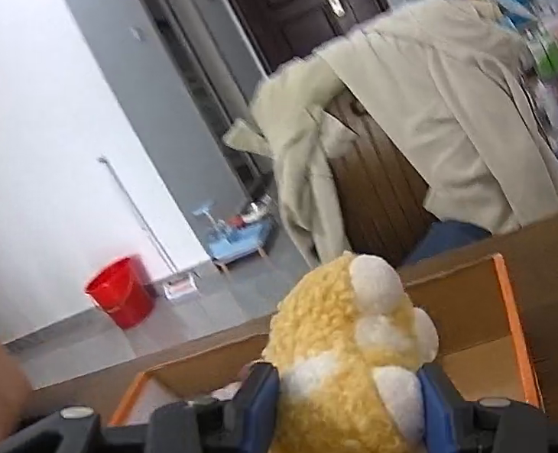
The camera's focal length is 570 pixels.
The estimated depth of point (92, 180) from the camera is 2.85 m.
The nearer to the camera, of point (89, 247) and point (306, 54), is point (89, 247).
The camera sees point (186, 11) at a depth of 3.84 m.
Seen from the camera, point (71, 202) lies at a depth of 2.93 m.
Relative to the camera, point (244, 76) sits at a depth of 4.25 m.
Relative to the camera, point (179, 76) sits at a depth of 3.34 m.
